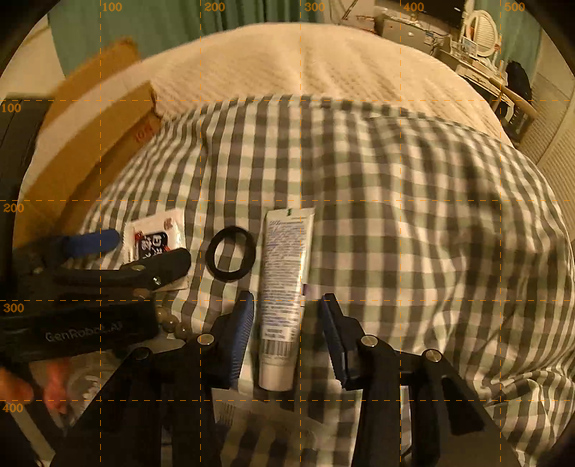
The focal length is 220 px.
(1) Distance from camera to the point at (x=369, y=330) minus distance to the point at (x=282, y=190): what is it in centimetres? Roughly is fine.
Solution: -4
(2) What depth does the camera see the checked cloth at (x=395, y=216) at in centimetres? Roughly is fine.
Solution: 12
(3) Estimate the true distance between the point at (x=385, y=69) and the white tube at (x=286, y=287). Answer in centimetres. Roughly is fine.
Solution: 31
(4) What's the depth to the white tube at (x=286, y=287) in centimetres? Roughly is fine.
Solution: 13
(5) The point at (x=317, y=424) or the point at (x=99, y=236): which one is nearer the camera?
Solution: point at (x=317, y=424)
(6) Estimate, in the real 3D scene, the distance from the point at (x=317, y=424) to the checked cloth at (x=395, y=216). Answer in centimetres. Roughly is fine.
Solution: 14
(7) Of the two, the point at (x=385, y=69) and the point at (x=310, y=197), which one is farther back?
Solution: point at (x=385, y=69)
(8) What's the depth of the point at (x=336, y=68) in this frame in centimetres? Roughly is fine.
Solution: 22
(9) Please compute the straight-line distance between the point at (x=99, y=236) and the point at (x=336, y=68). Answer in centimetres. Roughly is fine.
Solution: 32
